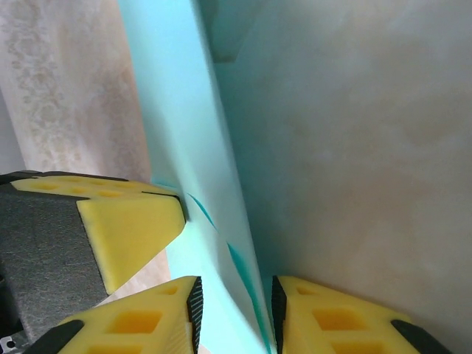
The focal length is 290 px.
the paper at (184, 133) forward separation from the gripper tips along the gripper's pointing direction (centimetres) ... 3.9
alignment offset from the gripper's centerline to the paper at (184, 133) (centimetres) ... left 2.0, then up 4.0
